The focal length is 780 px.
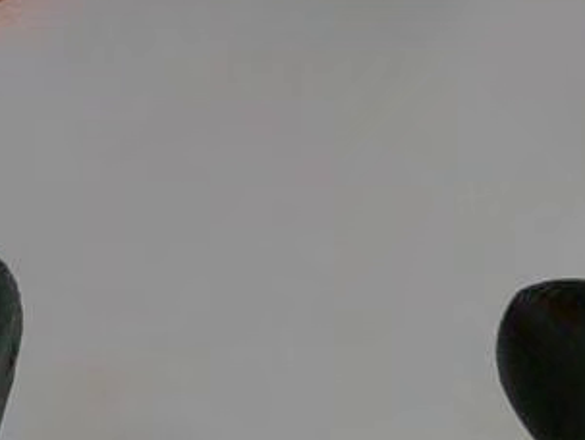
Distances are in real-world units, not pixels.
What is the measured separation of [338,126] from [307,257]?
0.081 metres

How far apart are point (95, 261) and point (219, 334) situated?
0.036 meters

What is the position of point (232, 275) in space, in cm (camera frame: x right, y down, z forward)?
(-1.6, 1.5, 20.8)

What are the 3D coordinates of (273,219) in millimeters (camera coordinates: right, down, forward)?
(-6, 0, 232)

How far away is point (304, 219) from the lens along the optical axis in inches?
9.33

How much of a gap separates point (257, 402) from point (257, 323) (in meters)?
0.025

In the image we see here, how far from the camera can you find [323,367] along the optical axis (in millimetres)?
193

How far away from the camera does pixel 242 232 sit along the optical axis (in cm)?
22.2

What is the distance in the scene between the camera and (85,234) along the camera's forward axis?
0.653ft

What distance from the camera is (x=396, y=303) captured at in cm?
22.1

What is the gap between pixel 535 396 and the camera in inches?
3.98

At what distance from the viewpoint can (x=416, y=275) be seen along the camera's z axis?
0.771 ft

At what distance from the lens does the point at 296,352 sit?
0.194m

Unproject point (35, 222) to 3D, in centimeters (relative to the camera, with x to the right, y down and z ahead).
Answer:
(-6.6, 0.1, 19.5)

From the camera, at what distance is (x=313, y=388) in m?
0.187
